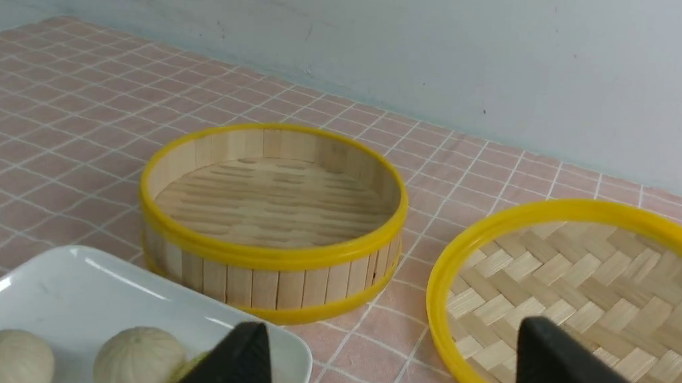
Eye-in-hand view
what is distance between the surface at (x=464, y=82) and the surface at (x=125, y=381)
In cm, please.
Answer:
56.6 cm
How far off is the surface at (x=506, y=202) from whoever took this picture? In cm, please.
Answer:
65.1 cm
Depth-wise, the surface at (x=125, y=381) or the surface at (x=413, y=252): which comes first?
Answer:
the surface at (x=125, y=381)
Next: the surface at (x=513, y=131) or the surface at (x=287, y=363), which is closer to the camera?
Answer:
the surface at (x=287, y=363)
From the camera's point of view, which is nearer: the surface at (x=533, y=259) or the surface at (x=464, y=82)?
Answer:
the surface at (x=533, y=259)
